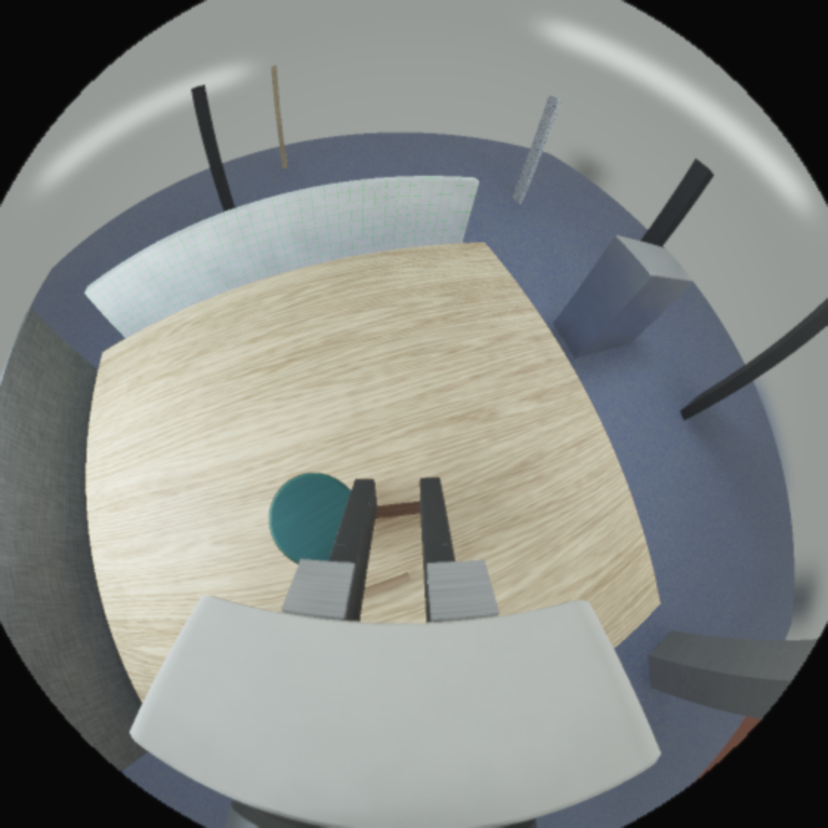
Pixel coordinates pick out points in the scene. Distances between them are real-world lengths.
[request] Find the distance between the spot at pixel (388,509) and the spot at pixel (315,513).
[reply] approx. 10.9 cm
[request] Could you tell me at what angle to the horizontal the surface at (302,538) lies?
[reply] approx. 0 degrees
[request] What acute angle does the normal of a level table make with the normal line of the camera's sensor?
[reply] approx. 23 degrees
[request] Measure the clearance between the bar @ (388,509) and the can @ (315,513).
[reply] approx. 0.5 cm
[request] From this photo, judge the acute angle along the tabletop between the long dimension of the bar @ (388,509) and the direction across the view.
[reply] approx. 8 degrees
